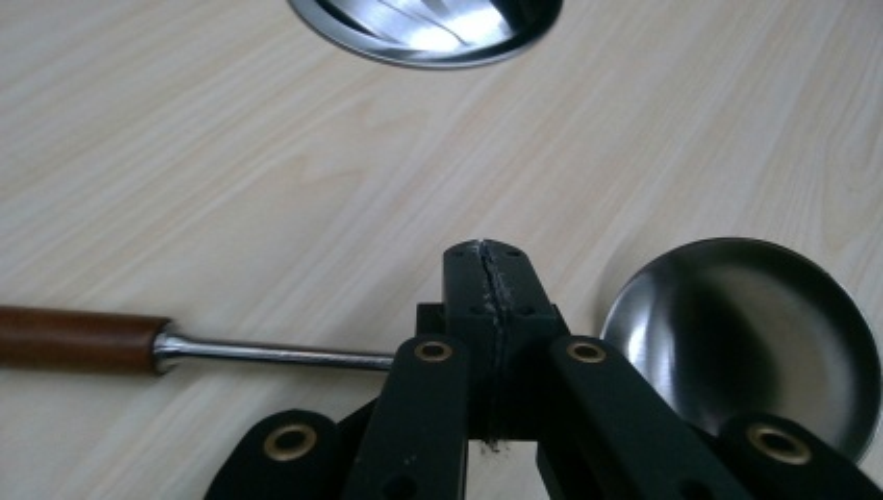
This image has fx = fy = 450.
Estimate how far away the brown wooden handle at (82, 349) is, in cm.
12.1
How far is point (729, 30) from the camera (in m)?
0.240
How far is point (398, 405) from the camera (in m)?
0.059
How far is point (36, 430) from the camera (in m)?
0.127
